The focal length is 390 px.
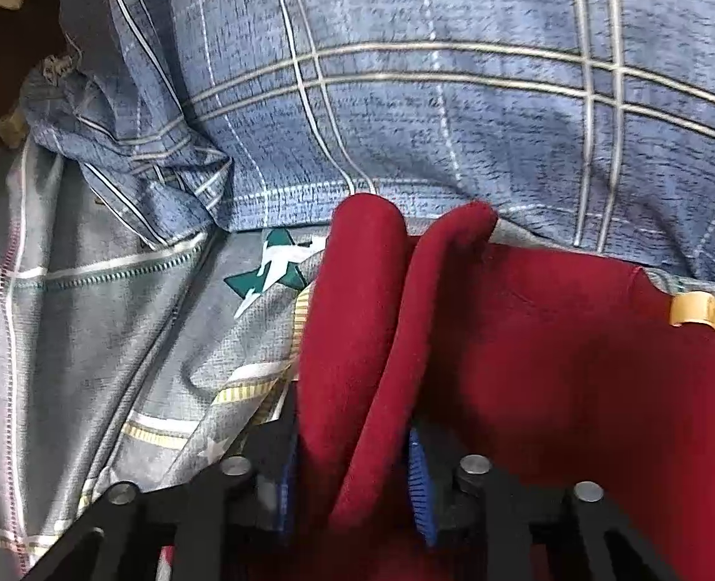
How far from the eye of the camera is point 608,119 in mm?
131

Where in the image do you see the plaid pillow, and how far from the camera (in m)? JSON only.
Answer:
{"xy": [463, 52], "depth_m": 0.145}

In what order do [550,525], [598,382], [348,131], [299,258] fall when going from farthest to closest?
[299,258] > [348,131] > [598,382] > [550,525]

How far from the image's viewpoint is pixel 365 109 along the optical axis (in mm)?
185

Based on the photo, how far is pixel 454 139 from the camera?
174mm

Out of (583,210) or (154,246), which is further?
(154,246)

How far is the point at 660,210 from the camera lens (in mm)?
144

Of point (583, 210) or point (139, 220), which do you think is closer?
point (583, 210)

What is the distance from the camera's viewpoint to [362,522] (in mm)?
82

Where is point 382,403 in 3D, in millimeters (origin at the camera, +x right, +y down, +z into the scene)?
(6, 28, 93)

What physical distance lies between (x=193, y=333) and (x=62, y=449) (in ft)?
0.42

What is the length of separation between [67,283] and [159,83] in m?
0.16

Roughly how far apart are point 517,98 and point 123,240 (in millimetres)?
272

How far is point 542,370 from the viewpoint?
143mm

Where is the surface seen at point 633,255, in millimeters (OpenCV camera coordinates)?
(152, -19, 171)

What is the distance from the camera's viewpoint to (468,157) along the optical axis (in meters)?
0.18

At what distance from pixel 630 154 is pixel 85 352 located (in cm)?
34.1

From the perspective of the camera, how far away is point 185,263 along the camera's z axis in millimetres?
265

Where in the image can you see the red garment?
(619, 396)
